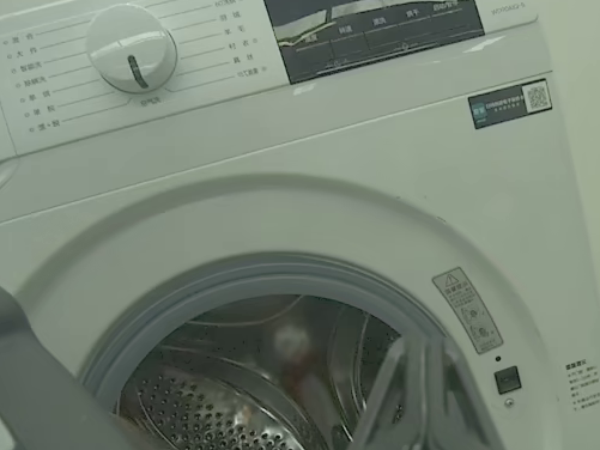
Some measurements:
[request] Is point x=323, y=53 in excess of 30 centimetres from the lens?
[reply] yes
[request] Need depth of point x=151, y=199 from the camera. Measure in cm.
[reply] The camera is 45.4 centimetres from point x=151, y=199.
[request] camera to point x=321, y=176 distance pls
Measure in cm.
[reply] 44.1 centimetres or so.
